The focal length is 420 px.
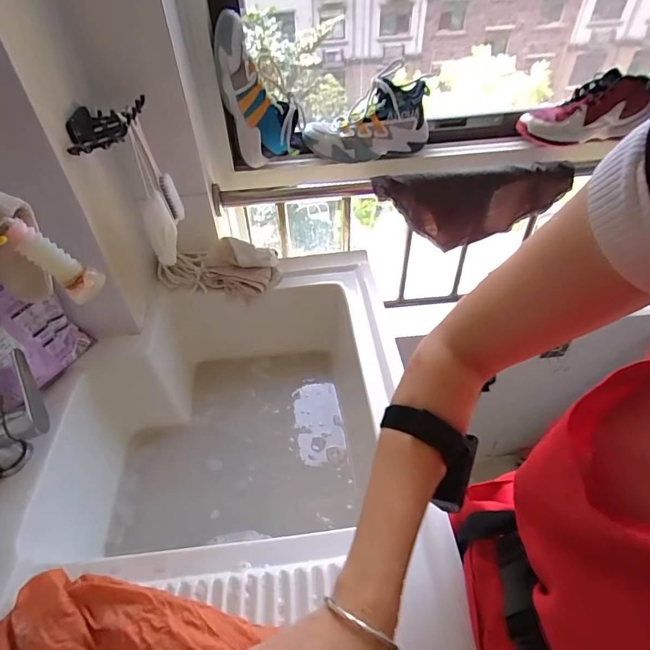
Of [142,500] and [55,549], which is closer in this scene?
[55,549]

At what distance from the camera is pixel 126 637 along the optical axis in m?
0.35

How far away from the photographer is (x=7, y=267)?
1.360ft

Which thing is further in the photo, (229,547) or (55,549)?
(55,549)

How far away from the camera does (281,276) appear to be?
79.9cm

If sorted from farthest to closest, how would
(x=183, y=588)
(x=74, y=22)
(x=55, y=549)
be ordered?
(x=74, y=22) → (x=55, y=549) → (x=183, y=588)

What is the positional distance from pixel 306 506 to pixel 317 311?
0.36 meters

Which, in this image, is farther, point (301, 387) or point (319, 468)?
point (301, 387)

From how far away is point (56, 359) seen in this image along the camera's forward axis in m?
0.61

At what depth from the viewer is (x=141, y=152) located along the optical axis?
1.921ft

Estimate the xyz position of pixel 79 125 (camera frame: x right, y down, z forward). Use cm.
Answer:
(-31.6, -25.5, 53.5)

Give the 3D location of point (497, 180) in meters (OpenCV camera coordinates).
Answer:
(0.334, -0.281, 0.844)

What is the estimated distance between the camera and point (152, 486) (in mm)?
657

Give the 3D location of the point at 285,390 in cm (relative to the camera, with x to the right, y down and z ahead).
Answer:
(-7.8, 12.6, 79.3)

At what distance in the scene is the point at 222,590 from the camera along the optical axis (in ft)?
1.37

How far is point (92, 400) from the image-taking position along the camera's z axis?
65.7 cm

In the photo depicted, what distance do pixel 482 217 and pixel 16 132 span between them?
0.84m

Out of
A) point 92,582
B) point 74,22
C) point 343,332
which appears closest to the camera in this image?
point 92,582

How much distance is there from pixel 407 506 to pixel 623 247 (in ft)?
0.73

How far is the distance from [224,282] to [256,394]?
0.22 metres

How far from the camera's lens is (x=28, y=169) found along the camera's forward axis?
2.273ft

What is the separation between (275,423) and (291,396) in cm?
6.0

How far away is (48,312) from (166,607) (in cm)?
45.2
